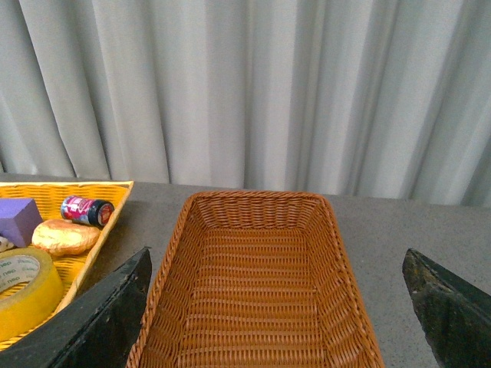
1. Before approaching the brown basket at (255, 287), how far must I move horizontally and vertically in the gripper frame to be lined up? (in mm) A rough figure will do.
Right by 4 millimeters / down by 267 millimeters.
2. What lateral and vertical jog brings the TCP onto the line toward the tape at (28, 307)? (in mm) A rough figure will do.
Left by 267 millimeters / down by 233 millimeters.
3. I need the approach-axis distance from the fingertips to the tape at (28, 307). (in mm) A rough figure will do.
163 millimeters.
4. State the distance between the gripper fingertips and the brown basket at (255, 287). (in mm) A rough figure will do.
350 millimeters.
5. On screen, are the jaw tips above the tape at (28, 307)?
Yes.
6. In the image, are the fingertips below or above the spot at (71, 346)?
Above.
